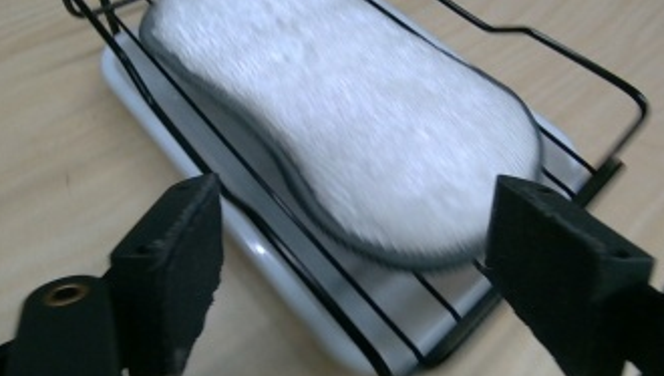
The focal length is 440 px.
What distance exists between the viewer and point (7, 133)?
0.620ft

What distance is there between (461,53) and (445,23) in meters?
0.027

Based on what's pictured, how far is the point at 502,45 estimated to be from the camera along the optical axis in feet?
0.857

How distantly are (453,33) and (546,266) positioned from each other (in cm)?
21.4

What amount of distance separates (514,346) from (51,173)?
0.200 meters

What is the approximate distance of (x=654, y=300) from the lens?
67mm

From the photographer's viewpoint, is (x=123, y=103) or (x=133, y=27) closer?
(x=123, y=103)

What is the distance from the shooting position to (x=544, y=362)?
0.166 meters

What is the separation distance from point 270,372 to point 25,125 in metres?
0.155

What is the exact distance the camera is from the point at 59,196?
6.96 inches

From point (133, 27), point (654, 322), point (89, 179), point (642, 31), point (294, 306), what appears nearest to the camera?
point (654, 322)

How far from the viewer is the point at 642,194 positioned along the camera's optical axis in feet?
0.702

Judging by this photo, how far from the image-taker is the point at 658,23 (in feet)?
0.963

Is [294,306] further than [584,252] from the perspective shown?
Yes

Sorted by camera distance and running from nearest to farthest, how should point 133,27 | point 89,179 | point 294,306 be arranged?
point 294,306, point 89,179, point 133,27

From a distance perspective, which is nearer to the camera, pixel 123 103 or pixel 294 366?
pixel 294 366

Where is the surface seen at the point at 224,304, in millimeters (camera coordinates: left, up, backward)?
(40, -43, -162)

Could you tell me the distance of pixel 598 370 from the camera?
7.2 cm

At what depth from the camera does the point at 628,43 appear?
0.912ft

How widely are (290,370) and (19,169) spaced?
0.142 meters

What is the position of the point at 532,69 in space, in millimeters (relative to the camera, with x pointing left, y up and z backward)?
(-115, 69, -253)

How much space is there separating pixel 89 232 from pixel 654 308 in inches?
7.00

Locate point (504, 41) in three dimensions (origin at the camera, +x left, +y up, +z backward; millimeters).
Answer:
(-104, 89, -263)
